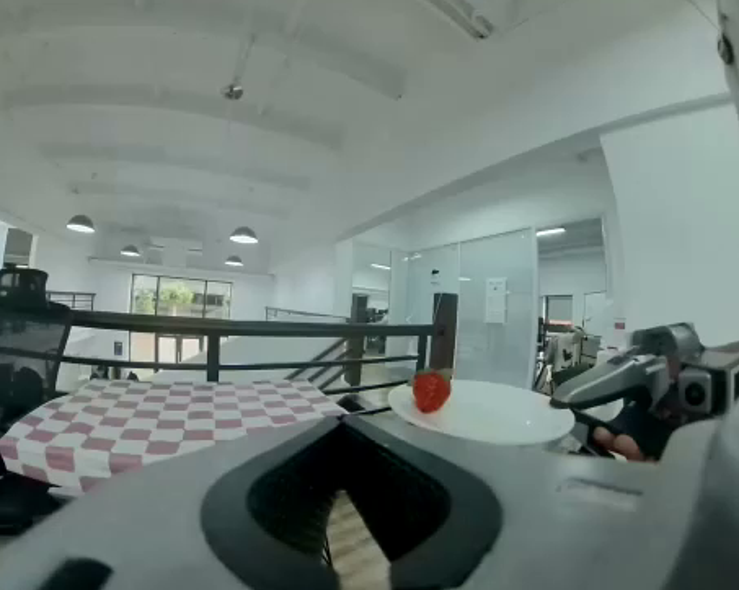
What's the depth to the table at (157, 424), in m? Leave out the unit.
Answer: 0.52
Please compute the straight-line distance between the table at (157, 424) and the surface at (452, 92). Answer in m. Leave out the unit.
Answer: 3.05
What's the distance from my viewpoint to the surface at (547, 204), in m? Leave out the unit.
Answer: 3.08
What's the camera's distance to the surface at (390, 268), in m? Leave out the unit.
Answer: 5.07
